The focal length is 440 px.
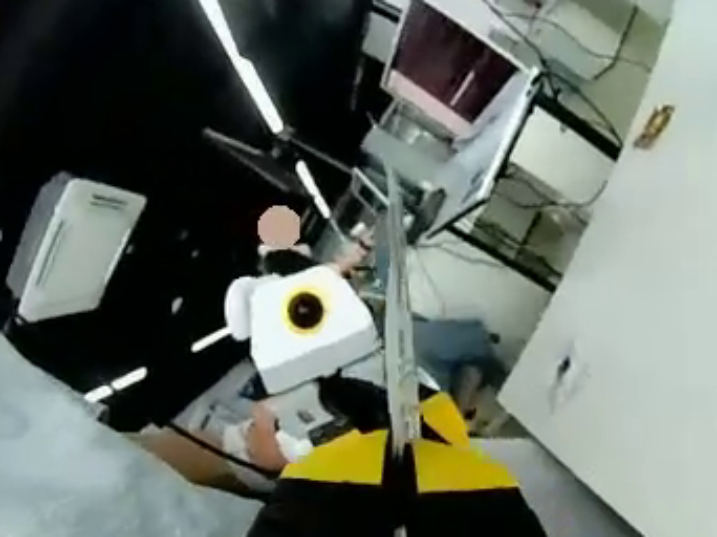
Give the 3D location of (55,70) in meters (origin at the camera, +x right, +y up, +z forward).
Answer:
(-1.627, 0.982, 1.754)

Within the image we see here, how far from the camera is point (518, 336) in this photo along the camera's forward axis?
173.9 centimetres

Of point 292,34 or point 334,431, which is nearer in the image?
point 334,431

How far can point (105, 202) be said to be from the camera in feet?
7.92

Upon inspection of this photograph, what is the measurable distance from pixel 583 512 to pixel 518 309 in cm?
157.6

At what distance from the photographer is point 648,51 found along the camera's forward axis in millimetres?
2224

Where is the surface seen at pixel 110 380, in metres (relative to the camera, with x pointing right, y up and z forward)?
(-2.718, -1.254, 4.187)

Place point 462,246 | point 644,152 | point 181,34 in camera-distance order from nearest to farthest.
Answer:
point 644,152, point 462,246, point 181,34

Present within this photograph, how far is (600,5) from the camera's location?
2.71m

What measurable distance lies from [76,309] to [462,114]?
2.97m

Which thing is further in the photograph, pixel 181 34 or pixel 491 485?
pixel 181 34

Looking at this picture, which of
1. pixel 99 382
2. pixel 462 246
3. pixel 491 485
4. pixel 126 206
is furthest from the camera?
pixel 99 382

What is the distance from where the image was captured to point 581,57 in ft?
9.85

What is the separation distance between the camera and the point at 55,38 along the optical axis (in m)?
1.62

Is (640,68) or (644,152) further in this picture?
(640,68)

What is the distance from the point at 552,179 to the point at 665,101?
4.802 ft

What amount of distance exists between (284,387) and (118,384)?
5070mm

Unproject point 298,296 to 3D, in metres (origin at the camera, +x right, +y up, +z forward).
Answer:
(-0.034, -0.017, 0.254)

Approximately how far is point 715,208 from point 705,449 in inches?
7.42

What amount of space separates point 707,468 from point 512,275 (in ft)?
5.43

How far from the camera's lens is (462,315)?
1765mm

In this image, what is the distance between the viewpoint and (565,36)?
9.568 ft

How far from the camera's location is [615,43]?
2783 mm
